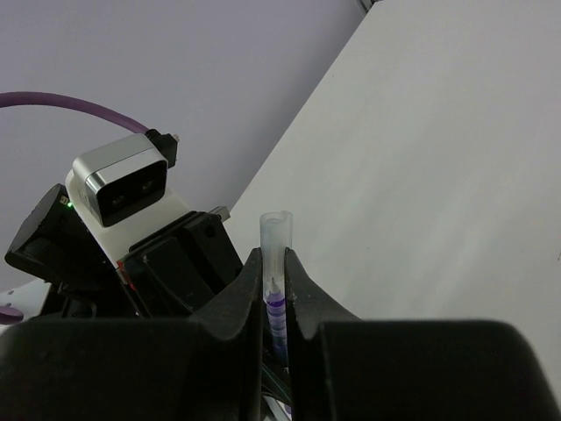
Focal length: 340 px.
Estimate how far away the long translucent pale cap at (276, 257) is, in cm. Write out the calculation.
Physical size ~ 3.4 cm
Edges: (275, 212), (278, 293)
Size in pixels = sqrt((278 - 275)**2 + (293 - 212)**2) = 81 px
Distance from the camera = focal length * physical size / size in pixels = 340 * 3.4 / 81 = 14.3 cm
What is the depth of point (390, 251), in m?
0.419
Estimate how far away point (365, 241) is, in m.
0.453
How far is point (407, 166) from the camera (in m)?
0.466
